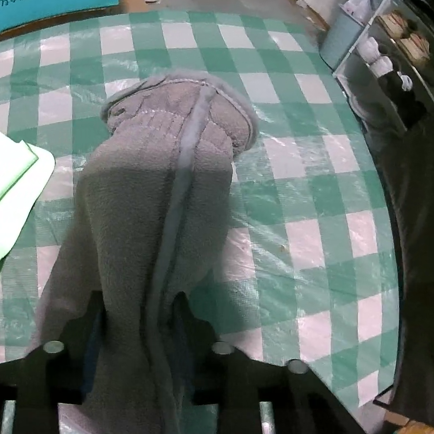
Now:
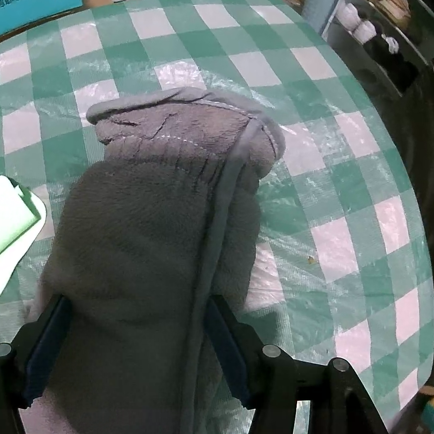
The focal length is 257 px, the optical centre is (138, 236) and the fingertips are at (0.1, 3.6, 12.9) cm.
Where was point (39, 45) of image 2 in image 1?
[79, 38]
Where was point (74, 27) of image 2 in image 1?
[112, 27]
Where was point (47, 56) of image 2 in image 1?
[85, 49]
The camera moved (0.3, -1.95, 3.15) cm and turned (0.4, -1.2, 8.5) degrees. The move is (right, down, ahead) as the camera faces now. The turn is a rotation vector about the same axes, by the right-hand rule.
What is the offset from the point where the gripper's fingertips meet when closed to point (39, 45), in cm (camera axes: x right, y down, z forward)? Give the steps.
Match in image 1: (79, 38)
Lens distortion: too large to triangulate
Depth by eye ~ 15.9 cm
Right of the camera ~ -8.3 cm
Down from the camera ~ -16.0 cm
From the fingertips = (right, down, depth) - fingertips = (-8.3, -16.0, 15.9) - (0.1, 3.6, 12.9) = (-8.4, -19.6, 3.0) cm
Would closing now pinch that exact spot? no
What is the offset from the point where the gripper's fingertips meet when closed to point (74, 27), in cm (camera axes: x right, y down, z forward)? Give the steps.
Match in image 1: (112, 27)
Lens distortion: too large to triangulate
Depth by eye ~ 15.7 cm
Right of the camera ~ -5.4 cm
Down from the camera ~ -17.5 cm
From the fingertips = (right, down, depth) - fingertips = (-5.4, -17.5, 15.7) - (0.1, 3.6, 12.9) = (-5.5, -21.1, 2.8) cm
Would closing now pinch that exact spot? no
